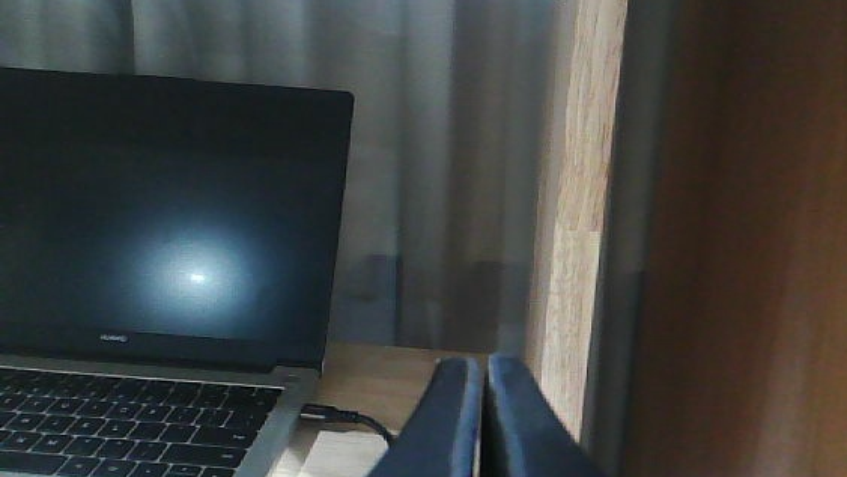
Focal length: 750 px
how far is the keyboard at (68, 423) off the gripper centerline, left or right? Reply in plain English.
The side offset from the fingertips to the keyboard at (68, 423) works out to 24.5 centimetres left.
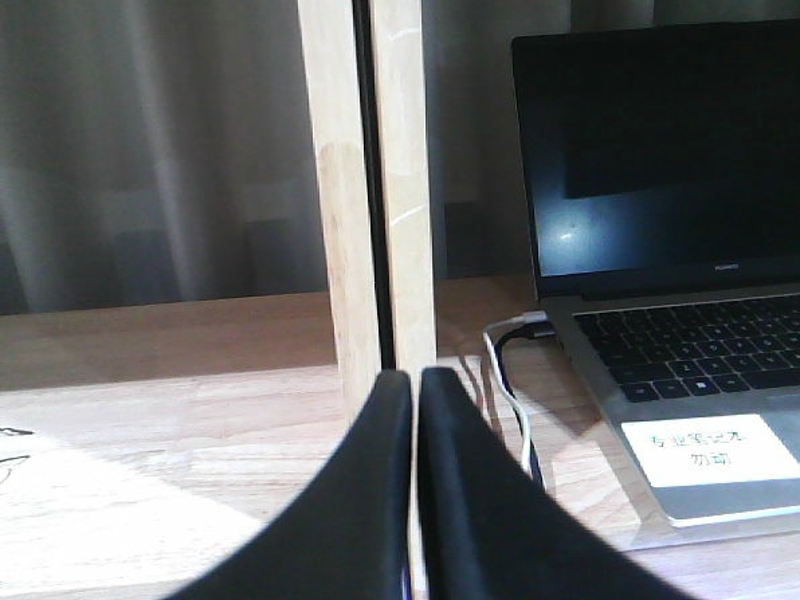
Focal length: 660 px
how far is the keyboard at (780, 341) off the gripper centerline, left or right? Reply in plain English.
The side offset from the fingertips to the keyboard at (780, 341) works out to 24.3 centimetres right.
